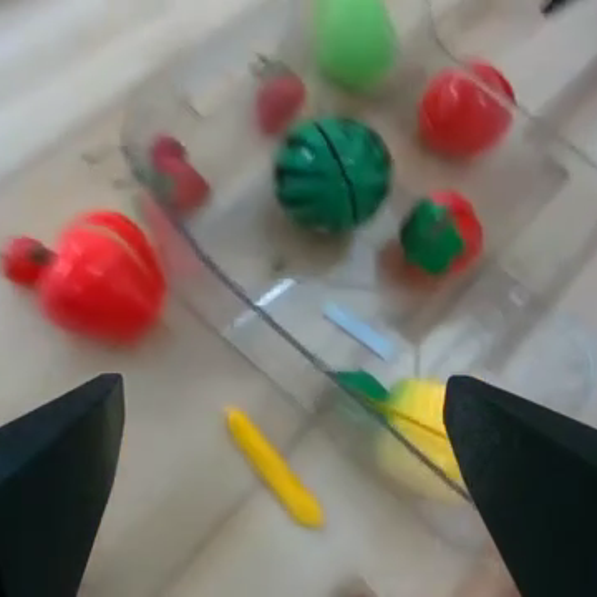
> how much to nudge the hand left or right for the striped green melon
(Unit: cm)
My estimate is 4 centimetres right.
> Forward distance along the tool axis, fingertips to the red tomato (cm)?
13 centimetres.
> In the direction the fingers point, how far is the yellow stick ahead of the jaws (cm)?
About 12 centimetres, forward only.
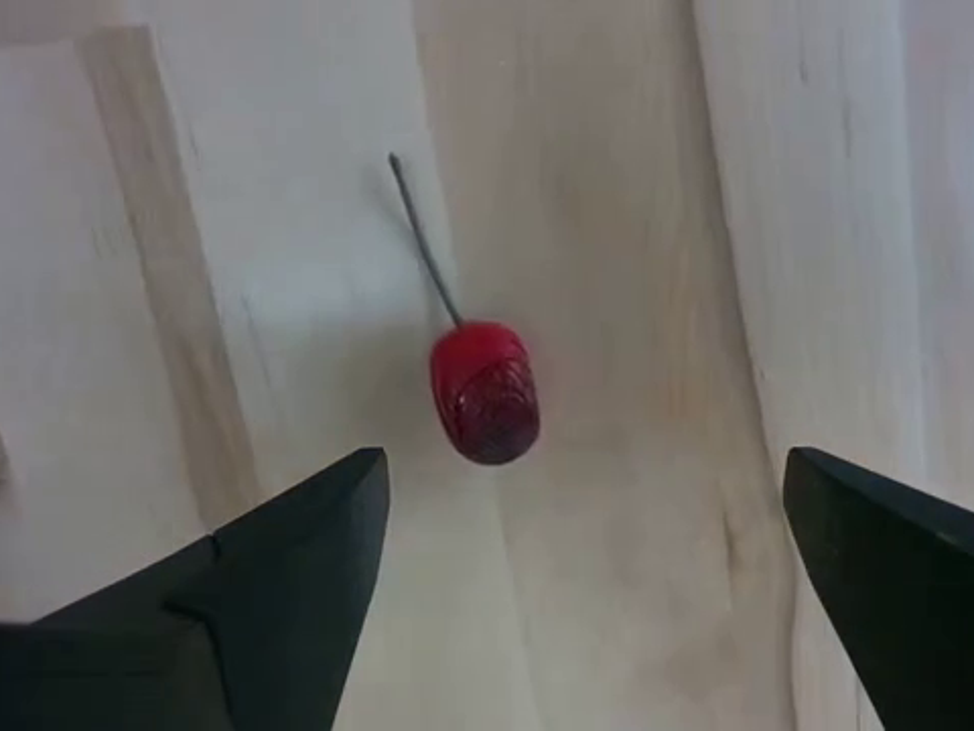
> how much to nudge the hand left or right for the small red cherry located at [488, 396]
(Unit: cm)
My estimate is 2 centimetres left.
